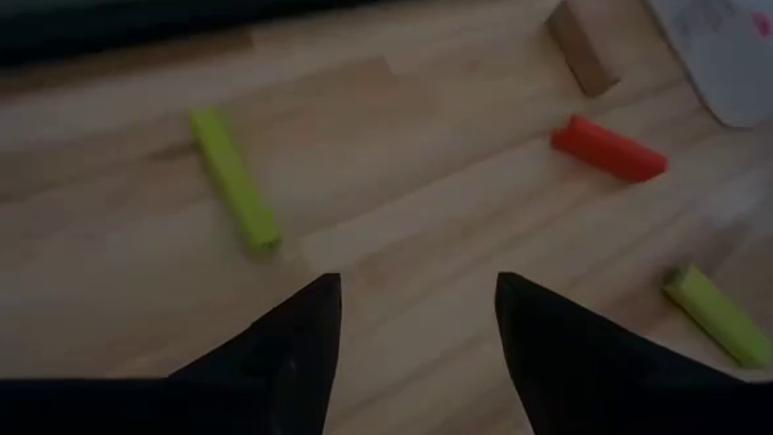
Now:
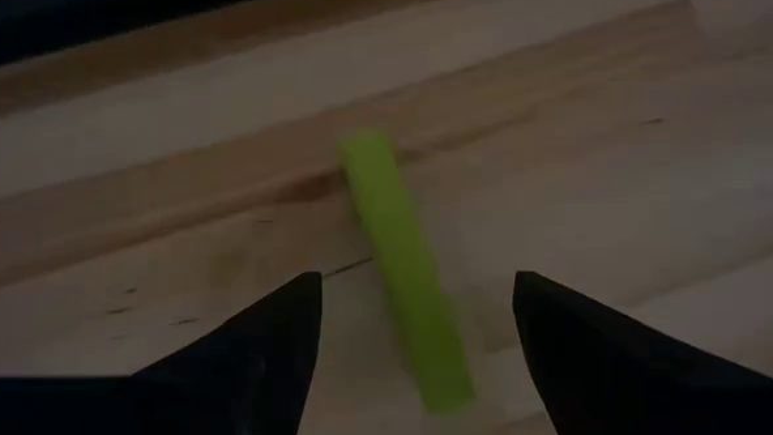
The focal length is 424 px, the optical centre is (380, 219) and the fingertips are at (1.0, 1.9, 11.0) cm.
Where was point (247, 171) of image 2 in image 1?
[130, 144]
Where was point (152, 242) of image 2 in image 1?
[61, 187]
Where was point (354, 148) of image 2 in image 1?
[200, 124]
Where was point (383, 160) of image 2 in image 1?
[219, 131]
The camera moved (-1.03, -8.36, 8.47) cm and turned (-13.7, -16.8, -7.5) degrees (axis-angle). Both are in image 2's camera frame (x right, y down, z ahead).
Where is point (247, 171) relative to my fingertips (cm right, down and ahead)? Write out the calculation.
In image 1: (130, 144)
Lens distortion: small
Without the rotation = (130, 144) rotated by (13.7, 16.8, 7.5) degrees = (282, 24)
Parallax in y = 24 - 171 = -147 px
Pixels from centre = 24 - 219 = -195 px
Depth = (focal length * move down - pixels from centre * move ahead) / parallax = (424 * (-8.36) - (-195) * 8.47) / (-147) = (-3544.64 - (-1651.65)) / (-147) = -1892.99 / (-147) = 12.9 cm
Right of the camera = (x - centre x) * depth / focal length = (247 - 380) * 12.9 / 424 = -4.0 cm
Down from the camera = (y - centre y) * depth / focal length = (171 - 219) * 12.9 / 424 = -1.5 cm
From the fingertips = (right, down, depth) - fingertips = (-4.0, -1.5, 12.9) - (1.0, 1.9, 11.0) = (-5.0, -3.4, 1.9) cm
Would the fingertips close on that exact spot? no
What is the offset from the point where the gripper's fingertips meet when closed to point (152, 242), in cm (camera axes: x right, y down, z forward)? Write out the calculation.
In image 1: (61, 187)
Lens distortion: small
Without the rotation = (61, 187) rotated by (13.7, 16.8, 7.5) degrees = (225, 63)
Parallax in y = 63 - 242 = -179 px
Pixels from centre = 63 - 219 = -156 px
Depth = (focal length * move down - pixels from centre * move ahead) / parallax = (424 * (-8.36) - (-156) * 8.47) / (-179) = (-3544.64 - (-1321.32)) / (-179) = -2223.32 / (-179) = 12.4 cm
Right of the camera = (x - centre x) * depth / focal length = (152 - 380) * 12.4 / 424 = -6.7 cm
Down from the camera = (y - centre y) * depth / focal length = (242 - 219) * 12.4 / 424 = 0.7 cm
From the fingertips = (right, down, depth) - fingertips = (-6.7, 0.7, 12.4) - (1.0, 1.9, 11.0) = (-7.7, -1.2, 1.4) cm
Would the fingertips close on that exact spot? no
